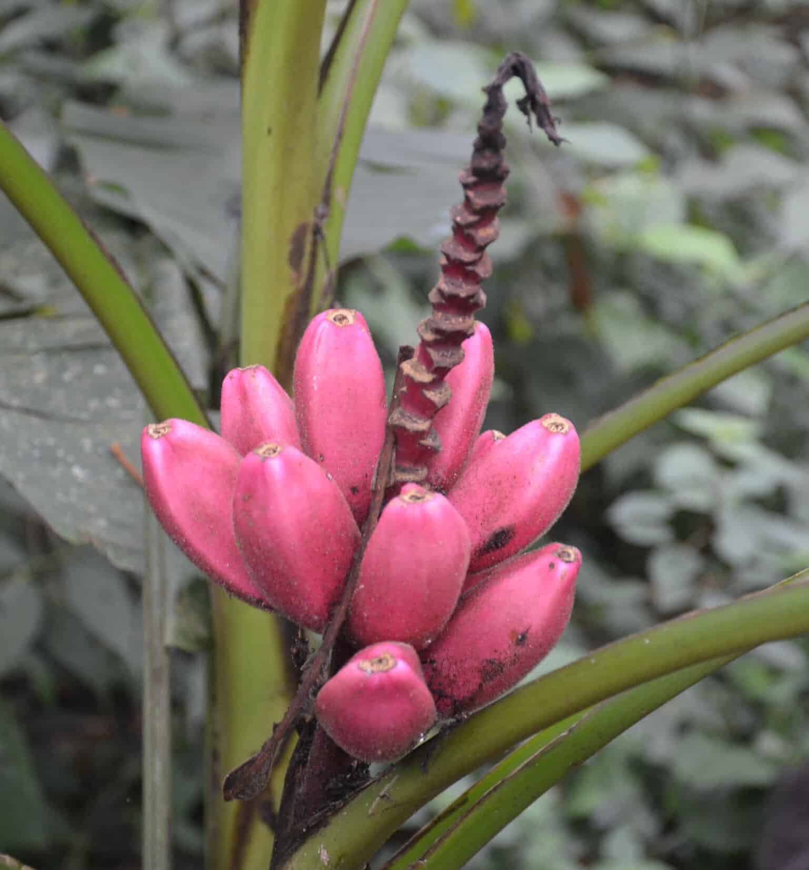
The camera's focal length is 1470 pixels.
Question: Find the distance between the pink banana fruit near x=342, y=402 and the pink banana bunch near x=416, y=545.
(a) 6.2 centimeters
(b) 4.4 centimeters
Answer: a

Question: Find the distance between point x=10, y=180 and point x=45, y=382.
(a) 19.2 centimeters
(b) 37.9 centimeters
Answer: a

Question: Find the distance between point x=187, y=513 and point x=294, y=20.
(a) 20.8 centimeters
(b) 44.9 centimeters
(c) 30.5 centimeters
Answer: a

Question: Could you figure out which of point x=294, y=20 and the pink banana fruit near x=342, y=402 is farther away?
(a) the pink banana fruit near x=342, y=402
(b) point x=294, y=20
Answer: b

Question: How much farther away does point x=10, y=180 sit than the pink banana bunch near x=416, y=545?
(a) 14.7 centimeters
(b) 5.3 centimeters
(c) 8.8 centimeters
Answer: c

